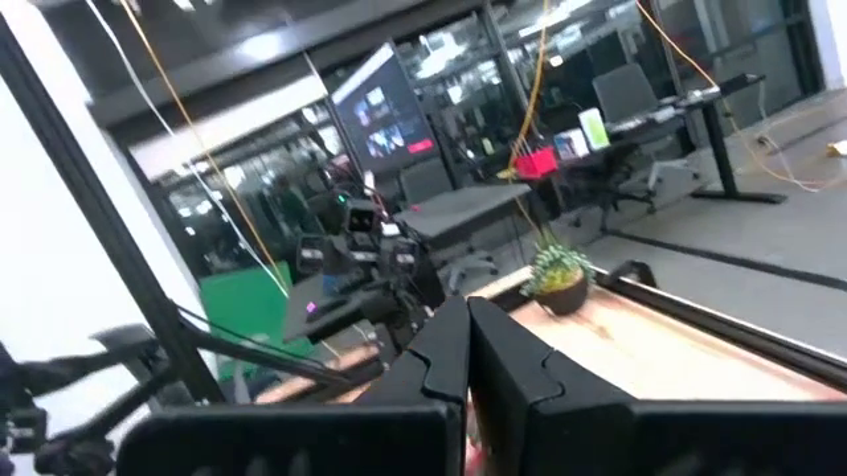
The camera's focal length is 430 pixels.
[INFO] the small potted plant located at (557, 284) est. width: 0.104 m.
